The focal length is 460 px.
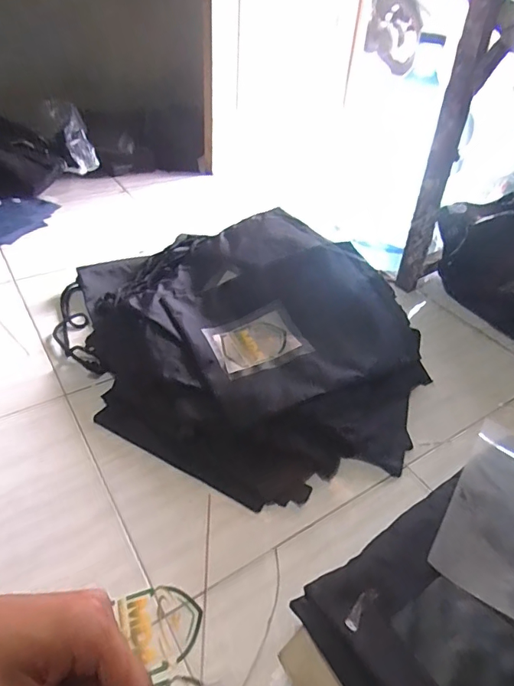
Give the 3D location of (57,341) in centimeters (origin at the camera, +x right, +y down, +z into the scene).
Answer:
(-36.5, -0.4, 84.2)

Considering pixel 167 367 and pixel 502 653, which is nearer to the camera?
pixel 502 653

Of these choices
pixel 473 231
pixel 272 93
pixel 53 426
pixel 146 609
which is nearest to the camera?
pixel 146 609

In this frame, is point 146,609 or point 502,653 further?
point 146,609

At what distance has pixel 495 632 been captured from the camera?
44.2cm

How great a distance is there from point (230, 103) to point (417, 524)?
3.662ft

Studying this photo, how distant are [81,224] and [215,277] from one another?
63.8 cm

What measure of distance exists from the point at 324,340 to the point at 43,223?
0.844m

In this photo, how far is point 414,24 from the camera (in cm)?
137.2

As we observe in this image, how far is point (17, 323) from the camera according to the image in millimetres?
949

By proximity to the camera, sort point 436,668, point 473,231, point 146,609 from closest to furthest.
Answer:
point 436,668 < point 146,609 < point 473,231

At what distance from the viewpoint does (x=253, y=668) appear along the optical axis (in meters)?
0.477

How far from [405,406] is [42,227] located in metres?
0.985

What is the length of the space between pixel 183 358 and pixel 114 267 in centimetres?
32.2

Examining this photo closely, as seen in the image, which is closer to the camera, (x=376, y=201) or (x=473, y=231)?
(x=473, y=231)

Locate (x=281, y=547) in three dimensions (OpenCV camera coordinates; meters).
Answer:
(0.030, 0.257, 0.580)

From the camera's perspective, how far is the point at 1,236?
1.099 meters

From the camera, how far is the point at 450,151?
830 millimetres

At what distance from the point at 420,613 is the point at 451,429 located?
1.168 ft

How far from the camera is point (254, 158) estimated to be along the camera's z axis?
1.401 m

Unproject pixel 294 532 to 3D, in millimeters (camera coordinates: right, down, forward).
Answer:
(48, 245, 596)

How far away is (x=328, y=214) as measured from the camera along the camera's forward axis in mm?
1634

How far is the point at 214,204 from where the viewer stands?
4.734 ft
